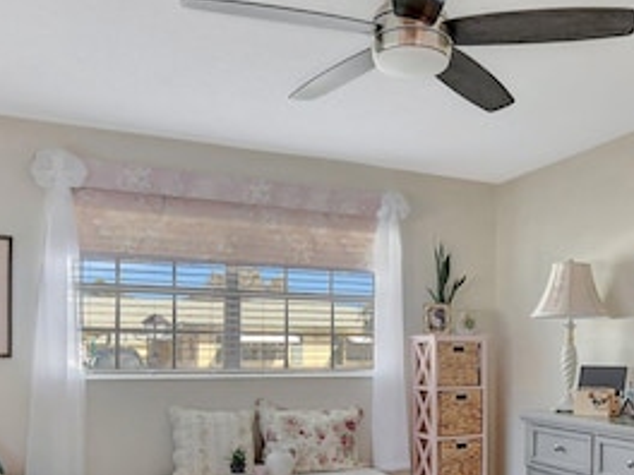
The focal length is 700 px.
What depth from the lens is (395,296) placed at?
174 inches

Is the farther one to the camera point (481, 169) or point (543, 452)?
point (481, 169)

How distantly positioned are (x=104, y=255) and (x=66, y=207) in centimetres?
31

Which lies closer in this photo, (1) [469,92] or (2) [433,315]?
(1) [469,92]

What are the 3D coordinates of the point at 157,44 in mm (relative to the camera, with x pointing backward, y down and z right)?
(-2940, -712, -574)

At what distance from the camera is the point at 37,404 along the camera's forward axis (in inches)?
149

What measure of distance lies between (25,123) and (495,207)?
2.84 metres

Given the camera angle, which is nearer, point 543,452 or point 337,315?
point 543,452

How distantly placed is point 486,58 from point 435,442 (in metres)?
2.32

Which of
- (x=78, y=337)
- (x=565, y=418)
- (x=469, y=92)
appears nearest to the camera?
(x=469, y=92)

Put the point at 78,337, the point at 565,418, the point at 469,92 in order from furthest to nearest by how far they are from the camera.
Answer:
the point at 78,337, the point at 565,418, the point at 469,92

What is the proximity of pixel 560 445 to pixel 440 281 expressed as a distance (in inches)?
60.6

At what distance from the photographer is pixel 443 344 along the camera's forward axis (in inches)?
163

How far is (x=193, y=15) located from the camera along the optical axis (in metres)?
2.68

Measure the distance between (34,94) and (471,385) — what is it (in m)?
2.77

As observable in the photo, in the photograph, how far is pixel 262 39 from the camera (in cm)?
281

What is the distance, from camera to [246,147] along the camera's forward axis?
4.34 m

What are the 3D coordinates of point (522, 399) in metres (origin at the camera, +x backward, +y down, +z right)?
(-4.35, 1.06, 1.34)

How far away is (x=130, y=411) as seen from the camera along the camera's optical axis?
3980mm

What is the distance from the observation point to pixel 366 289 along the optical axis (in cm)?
453

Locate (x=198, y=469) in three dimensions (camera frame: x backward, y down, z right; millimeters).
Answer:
(-3852, 1268, -631)

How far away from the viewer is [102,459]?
389 cm

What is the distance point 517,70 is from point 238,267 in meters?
2.08
